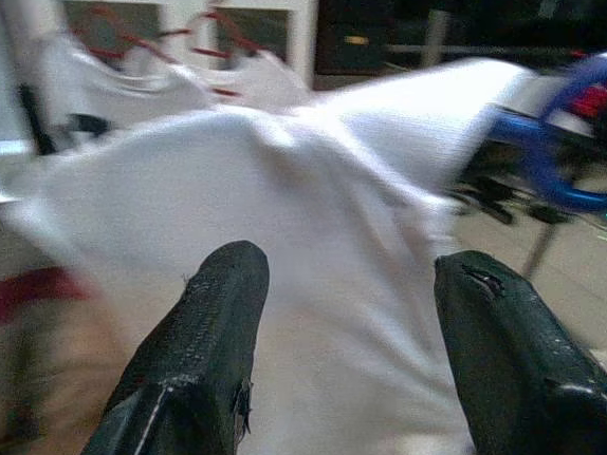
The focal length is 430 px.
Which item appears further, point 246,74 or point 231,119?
point 246,74

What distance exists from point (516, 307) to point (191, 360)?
0.052 metres

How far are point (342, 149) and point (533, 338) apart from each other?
0.079 meters

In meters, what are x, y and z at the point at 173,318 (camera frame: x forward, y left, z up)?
(0.070, 0.021, -0.015)

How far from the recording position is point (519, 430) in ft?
0.201

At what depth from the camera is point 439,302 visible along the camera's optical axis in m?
0.096

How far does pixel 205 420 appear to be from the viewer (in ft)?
0.204

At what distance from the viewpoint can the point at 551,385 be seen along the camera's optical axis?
5.8cm

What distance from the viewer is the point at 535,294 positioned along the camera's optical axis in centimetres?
7.4

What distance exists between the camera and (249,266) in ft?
0.303

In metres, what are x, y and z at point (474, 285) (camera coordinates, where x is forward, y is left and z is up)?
(0.079, -0.032, -0.011)

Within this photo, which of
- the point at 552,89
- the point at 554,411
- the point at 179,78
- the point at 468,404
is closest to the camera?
the point at 554,411

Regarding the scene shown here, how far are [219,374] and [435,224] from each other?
0.087 m

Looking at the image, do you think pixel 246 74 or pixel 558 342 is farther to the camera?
pixel 246 74

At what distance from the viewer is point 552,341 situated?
0.207ft

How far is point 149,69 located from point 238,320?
23.08 inches

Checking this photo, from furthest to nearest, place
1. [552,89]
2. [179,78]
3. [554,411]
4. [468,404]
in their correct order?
[179,78], [552,89], [468,404], [554,411]

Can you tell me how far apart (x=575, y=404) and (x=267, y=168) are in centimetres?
10.8

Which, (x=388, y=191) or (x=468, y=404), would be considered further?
(x=388, y=191)

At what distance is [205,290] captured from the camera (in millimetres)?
78

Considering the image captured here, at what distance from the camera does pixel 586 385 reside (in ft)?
0.186

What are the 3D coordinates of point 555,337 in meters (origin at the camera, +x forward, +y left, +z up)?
(0.064, -0.038, -0.017)
